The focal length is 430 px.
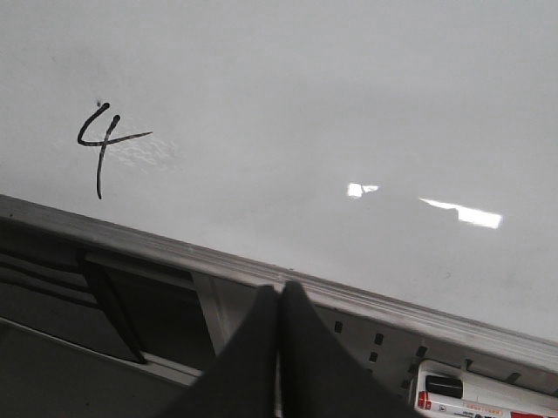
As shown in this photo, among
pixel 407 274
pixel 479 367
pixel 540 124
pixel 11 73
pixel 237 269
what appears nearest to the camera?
pixel 540 124

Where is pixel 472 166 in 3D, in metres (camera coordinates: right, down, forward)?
(0.120, -0.021, 0.270)

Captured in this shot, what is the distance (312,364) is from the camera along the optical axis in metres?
0.076

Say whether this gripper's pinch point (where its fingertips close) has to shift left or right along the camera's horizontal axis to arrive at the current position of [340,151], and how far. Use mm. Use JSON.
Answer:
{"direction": "right", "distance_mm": 39}

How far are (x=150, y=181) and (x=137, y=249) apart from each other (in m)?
0.054

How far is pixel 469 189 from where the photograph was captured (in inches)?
10.73

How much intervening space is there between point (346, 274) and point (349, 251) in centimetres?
1.7

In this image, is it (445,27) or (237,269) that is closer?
(445,27)

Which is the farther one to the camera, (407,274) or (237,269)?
(237,269)

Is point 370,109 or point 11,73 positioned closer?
point 370,109

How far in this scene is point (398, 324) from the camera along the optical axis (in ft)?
0.951

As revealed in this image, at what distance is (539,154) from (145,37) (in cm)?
28.1

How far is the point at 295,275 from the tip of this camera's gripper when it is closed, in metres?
0.194

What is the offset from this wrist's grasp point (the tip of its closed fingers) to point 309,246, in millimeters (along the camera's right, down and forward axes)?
(18, 2, 189)

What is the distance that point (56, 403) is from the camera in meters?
1.045

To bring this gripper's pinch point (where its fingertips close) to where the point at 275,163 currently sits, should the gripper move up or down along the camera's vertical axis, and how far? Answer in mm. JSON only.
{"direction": "up", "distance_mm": 58}

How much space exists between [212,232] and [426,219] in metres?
0.155

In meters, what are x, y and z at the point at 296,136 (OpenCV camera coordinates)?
(0.009, -0.045, 0.299)

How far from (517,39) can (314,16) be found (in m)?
0.125

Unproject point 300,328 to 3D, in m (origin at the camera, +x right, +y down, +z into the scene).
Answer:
(0.004, 0.027, 0.088)

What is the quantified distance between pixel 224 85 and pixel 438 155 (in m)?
0.155

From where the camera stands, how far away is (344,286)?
0.986 ft

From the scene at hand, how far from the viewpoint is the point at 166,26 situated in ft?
1.032

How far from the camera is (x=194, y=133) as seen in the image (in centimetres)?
32.0

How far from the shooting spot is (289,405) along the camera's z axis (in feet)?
0.293

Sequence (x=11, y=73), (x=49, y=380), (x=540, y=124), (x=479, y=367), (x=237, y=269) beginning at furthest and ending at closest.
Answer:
(x=49, y=380), (x=479, y=367), (x=11, y=73), (x=237, y=269), (x=540, y=124)

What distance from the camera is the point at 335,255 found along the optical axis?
0.301 m
